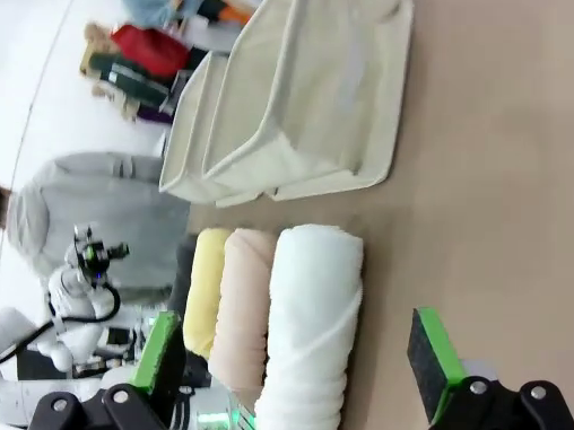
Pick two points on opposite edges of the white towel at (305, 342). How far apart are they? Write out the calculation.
Physical size ≈ 7.7 cm
Edge pixels: (268, 338), (352, 348)
Size in pixels = √((352 - 268)² + (348 - 338)²) = 85 px
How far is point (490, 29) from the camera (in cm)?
28.9
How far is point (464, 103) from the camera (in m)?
0.307
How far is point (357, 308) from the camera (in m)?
0.364
